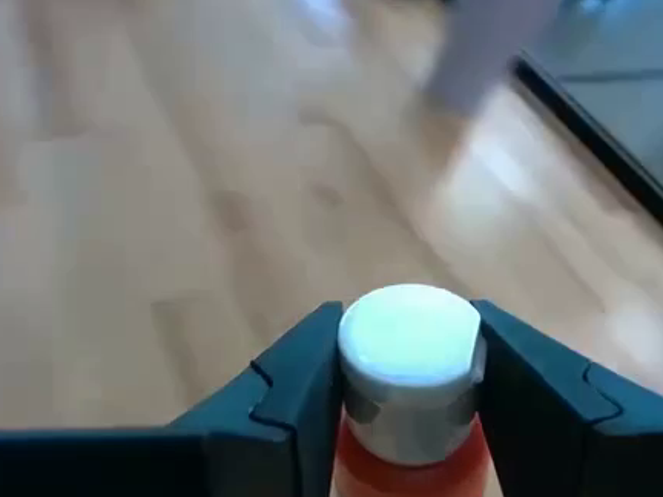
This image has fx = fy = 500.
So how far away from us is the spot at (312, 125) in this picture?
0.380m.

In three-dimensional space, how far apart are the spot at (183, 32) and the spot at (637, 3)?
3.965m.

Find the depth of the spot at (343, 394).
0.092m.

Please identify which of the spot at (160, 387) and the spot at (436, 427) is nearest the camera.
The spot at (436, 427).

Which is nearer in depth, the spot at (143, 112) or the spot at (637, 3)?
The spot at (143, 112).

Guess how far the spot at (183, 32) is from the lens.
0.412m.

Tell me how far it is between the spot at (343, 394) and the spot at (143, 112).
0.309m.

